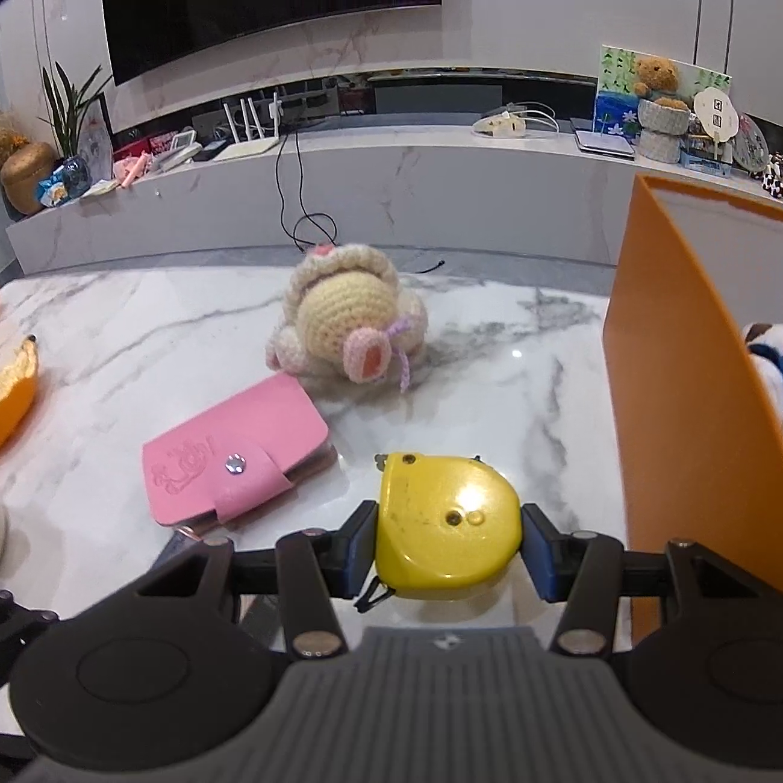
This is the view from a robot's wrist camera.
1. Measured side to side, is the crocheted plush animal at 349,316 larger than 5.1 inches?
No
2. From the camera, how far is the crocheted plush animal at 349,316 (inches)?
8.4 inches
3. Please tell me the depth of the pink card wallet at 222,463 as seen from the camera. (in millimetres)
202 millimetres
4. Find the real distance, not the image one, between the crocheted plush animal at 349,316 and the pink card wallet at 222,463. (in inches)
3.8 inches
